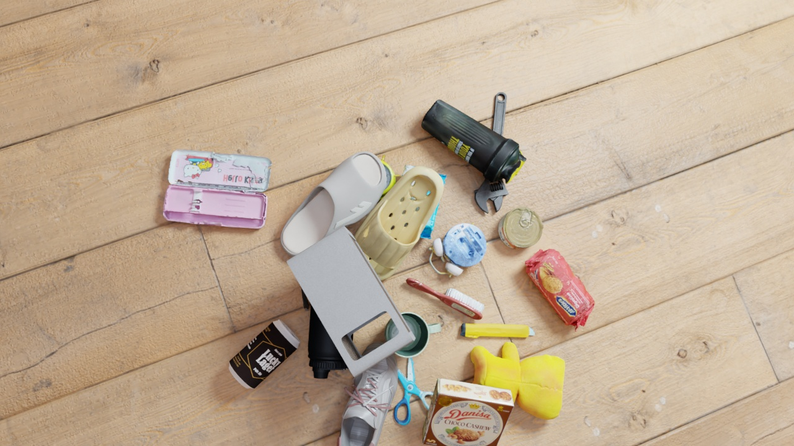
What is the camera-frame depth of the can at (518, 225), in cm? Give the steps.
Opposite edges: (498, 227), (543, 227)
Real span parallel to the image plane ≈ 9.5 cm
Span in pixels = 543 - 498 = 45 px
Focal length ≈ 570 px
Depth = focal length · real span / span in pixels = 570 · 9.5 / 45 = 120.3 cm
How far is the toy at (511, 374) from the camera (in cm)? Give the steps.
Opposite edges: (470, 359), (563, 388)
Real span parallel to the image plane ≈ 19.2 cm
Span in pixels = √((563 - 470)² + (388 - 359)²) = 97 px
Depth = focal length · real span / span in pixels = 570 · 19.2 / 97 = 112.8 cm
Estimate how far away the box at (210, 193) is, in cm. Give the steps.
Opposite edges: (166, 191), (267, 201)
Real span parallel to the image plane ≈ 20.4 cm
Span in pixels = √((267 - 166)² + (201 - 191)²) = 101 px
Depth = focal length · real span / span in pixels = 570 · 20.4 / 101 = 115.1 cm
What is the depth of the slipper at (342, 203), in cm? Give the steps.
Opposite edges: (285, 252), (380, 159)
Real span parallel to the image plane ≈ 25.8 cm
Span in pixels = √((380 - 285)² + (252 - 159)²) = 133 px
Depth = focal length · real span / span in pixels = 570 · 25.8 / 133 = 110.6 cm
